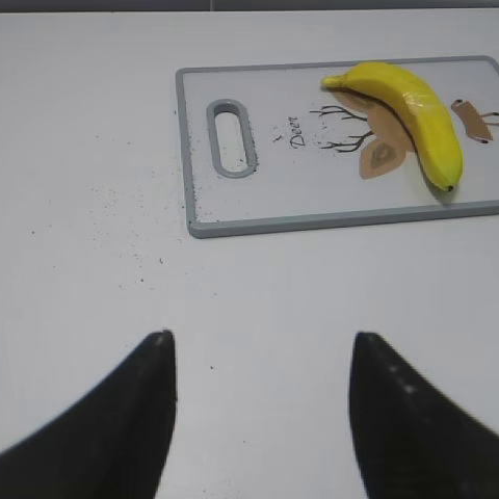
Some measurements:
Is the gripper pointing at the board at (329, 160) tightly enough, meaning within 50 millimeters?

No

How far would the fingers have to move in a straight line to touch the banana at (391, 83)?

433 millimeters

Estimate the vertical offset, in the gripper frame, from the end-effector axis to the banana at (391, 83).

Up by 36 millimeters

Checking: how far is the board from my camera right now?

469 millimeters

